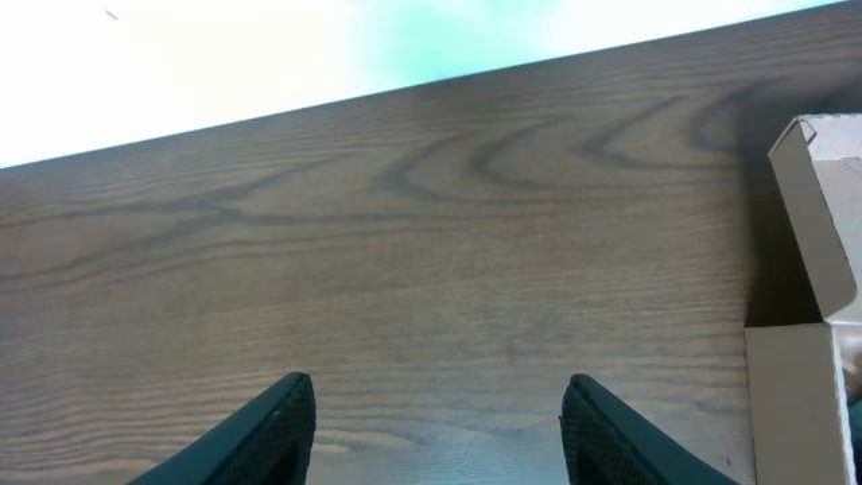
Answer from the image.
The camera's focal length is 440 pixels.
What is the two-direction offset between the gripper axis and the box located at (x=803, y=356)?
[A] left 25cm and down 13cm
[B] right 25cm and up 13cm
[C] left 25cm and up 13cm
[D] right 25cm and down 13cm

D

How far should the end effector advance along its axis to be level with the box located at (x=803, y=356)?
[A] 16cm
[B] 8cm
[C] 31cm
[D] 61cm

A

